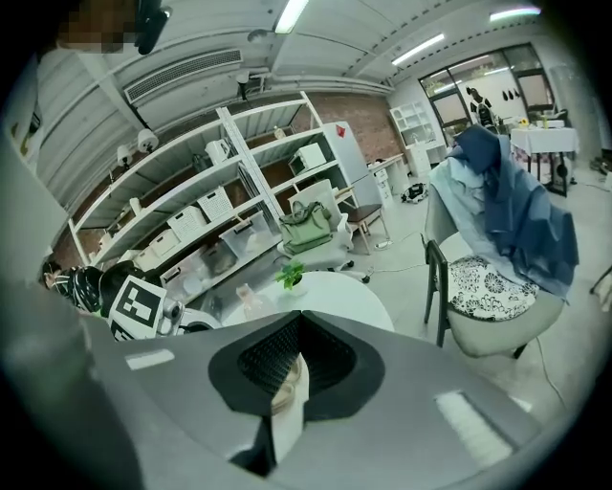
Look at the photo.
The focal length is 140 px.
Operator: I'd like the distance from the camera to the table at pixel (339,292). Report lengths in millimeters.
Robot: 314
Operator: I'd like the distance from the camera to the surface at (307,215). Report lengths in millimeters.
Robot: 1218
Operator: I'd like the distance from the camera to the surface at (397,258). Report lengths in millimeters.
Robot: 1163
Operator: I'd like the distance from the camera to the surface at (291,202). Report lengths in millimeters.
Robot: 1344
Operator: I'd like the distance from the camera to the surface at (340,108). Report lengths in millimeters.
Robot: 2213
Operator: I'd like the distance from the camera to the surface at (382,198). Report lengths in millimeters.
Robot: 2120
